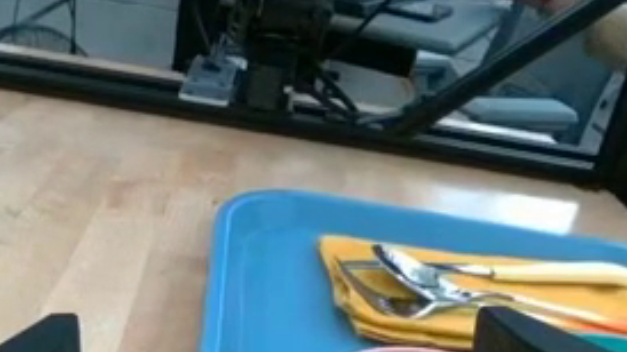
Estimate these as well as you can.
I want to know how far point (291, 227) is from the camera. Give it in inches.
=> Maybe 21.4 inches.
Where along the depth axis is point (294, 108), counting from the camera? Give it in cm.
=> Close to 76.7 centimeters.
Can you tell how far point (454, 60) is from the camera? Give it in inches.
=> Somewhere near 42.8 inches.
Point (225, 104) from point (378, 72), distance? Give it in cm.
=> 35.4 centimeters
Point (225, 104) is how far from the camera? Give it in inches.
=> Maybe 29.7 inches.
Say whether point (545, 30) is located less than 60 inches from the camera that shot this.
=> yes
